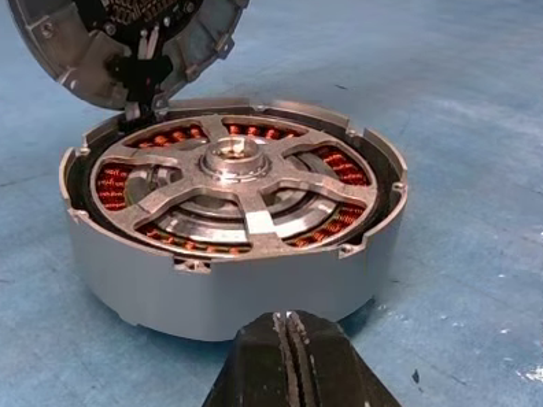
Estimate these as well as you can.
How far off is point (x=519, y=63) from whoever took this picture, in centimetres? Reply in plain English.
It's 36.8 cm away.
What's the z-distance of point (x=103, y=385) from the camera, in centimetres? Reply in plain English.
Maybe 11.9 cm.
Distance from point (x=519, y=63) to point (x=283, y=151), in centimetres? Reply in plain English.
26.6 cm or so.
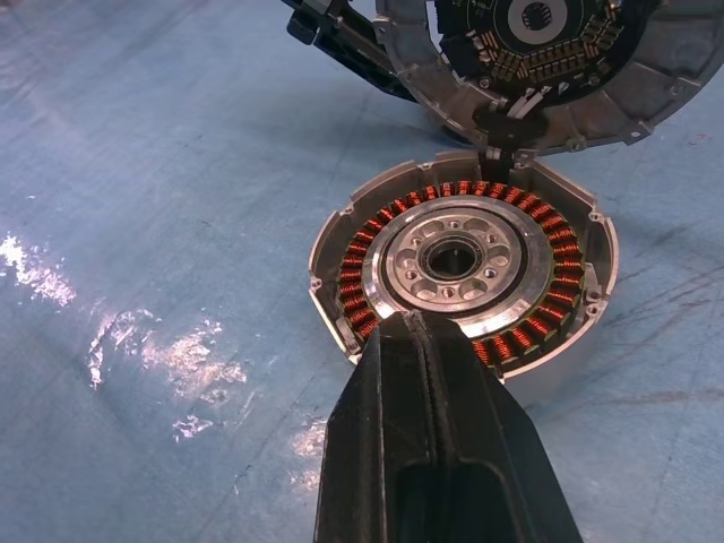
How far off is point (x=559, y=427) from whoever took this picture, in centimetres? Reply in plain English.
It's 13.7 cm away.
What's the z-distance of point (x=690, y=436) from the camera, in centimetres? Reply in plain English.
Maybe 12.6 cm.
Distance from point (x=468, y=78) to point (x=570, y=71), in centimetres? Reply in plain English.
3.2 cm or so.
